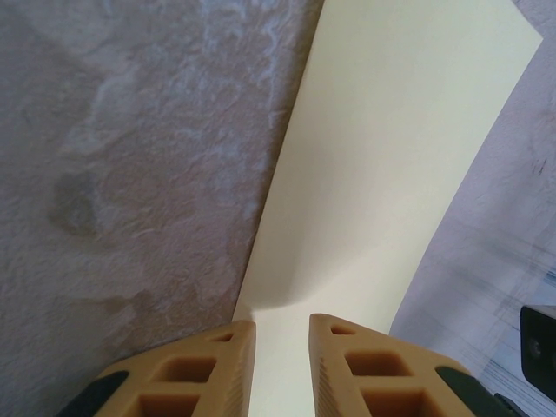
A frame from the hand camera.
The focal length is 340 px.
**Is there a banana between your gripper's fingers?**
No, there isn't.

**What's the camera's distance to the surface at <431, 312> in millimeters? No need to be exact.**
198

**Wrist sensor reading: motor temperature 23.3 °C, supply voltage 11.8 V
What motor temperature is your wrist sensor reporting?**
The motor temperature is 23.3 °C.

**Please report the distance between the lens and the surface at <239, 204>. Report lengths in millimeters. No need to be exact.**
71

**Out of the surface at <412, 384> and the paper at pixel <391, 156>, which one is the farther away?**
paper at pixel <391, 156>

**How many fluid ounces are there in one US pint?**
There are 16 US fluid ounces in one US pint.

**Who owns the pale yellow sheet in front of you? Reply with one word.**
Unknown

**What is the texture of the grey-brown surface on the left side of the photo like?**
It looks rough and uneven, with mottled stone-like patches.

